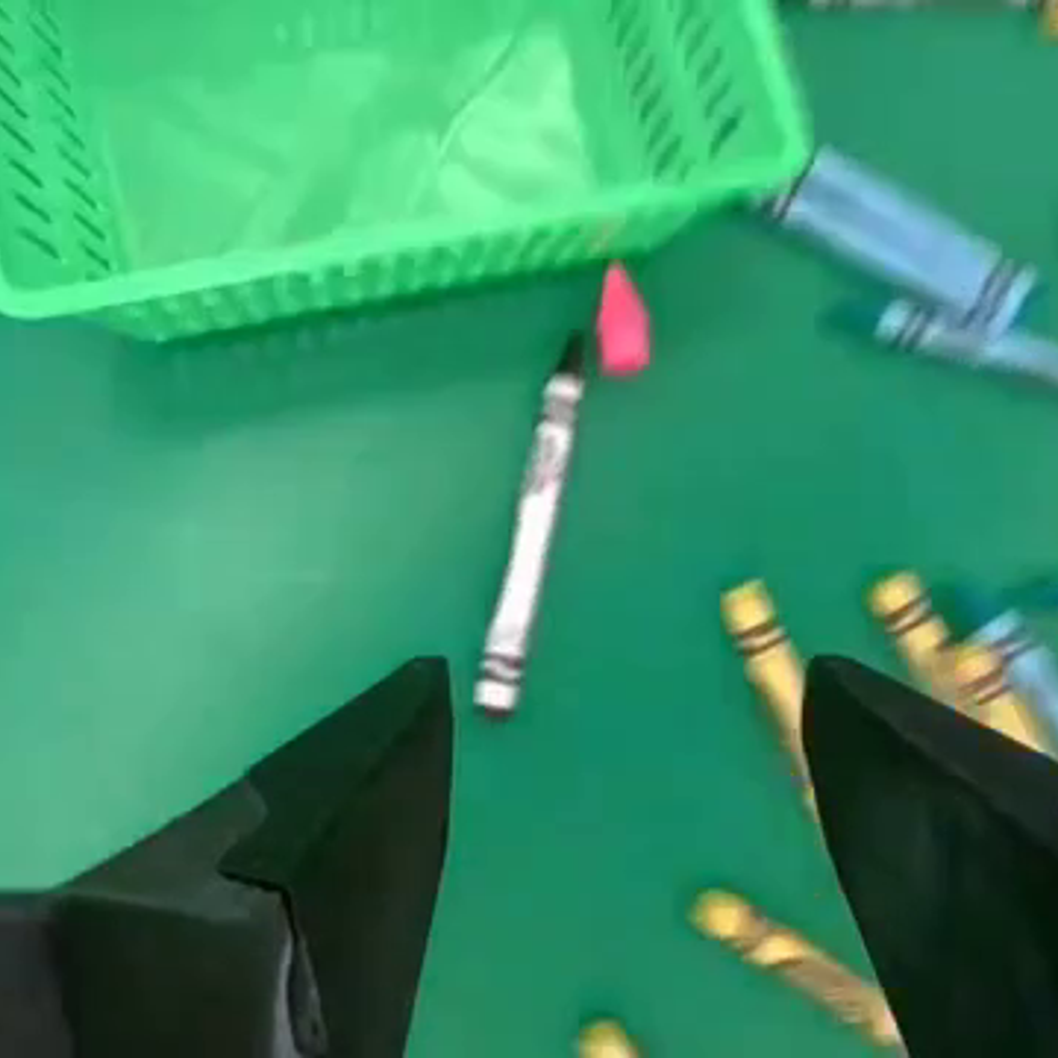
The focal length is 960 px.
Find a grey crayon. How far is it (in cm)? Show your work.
Pixel: (527, 536)
Edges: (491, 716), (575, 337)
Size in the image = sqrt((575 - 491)^2 + (716 - 337)^2) = 388 px
Physical size: about 9.0 cm
Depth = focal length * physical size / size in the image = 960 * 9.0 / 388 = 22.3 cm
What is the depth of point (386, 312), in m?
0.223
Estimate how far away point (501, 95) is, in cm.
23.2
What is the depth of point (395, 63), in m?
0.227
